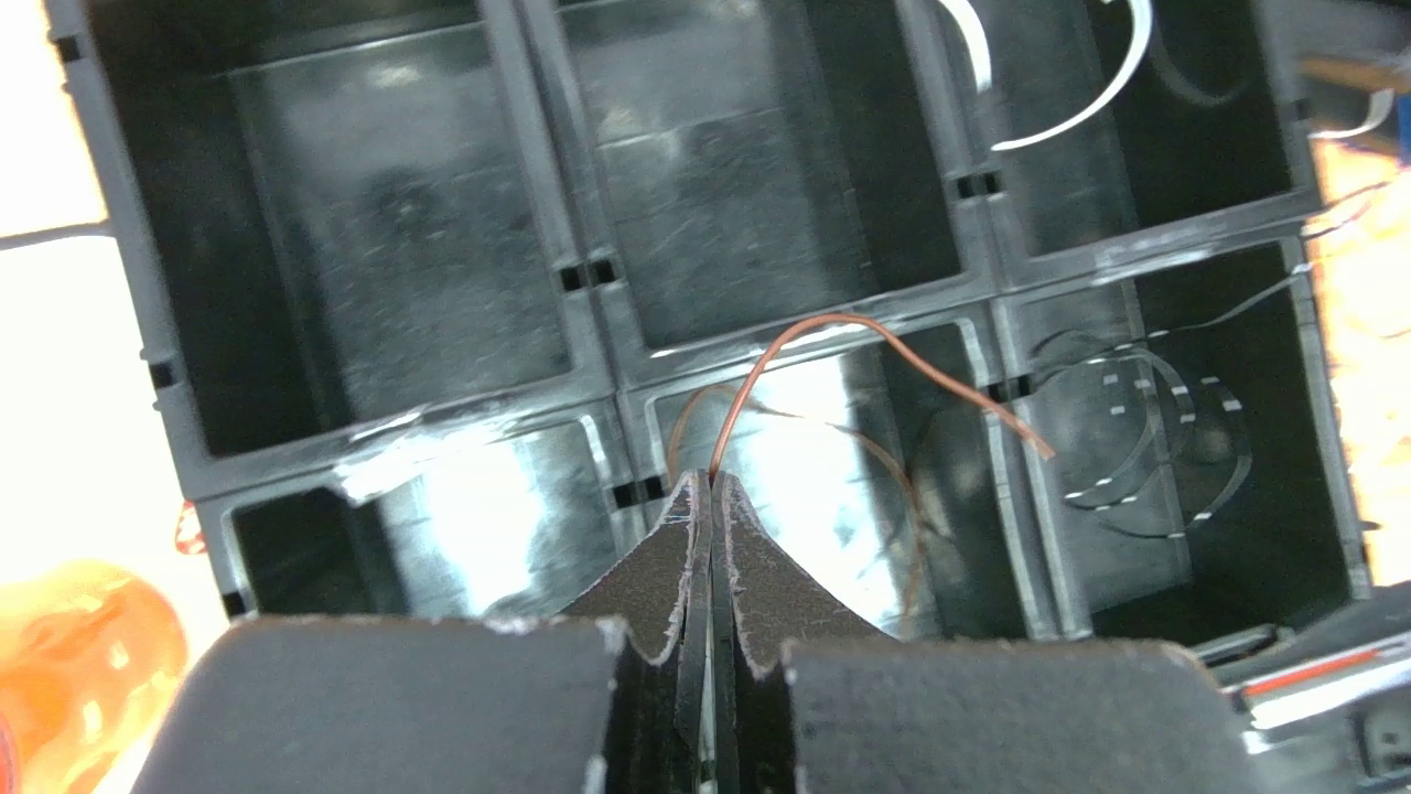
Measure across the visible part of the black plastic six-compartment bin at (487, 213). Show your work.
Actual span ≈ 36.4 cm
Opposite edges: (140, 322), (1315, 322)
Span in the image = 1315 - 140 = 1175 px
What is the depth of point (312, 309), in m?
0.268
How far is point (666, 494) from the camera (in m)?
0.213
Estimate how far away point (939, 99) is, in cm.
21.8
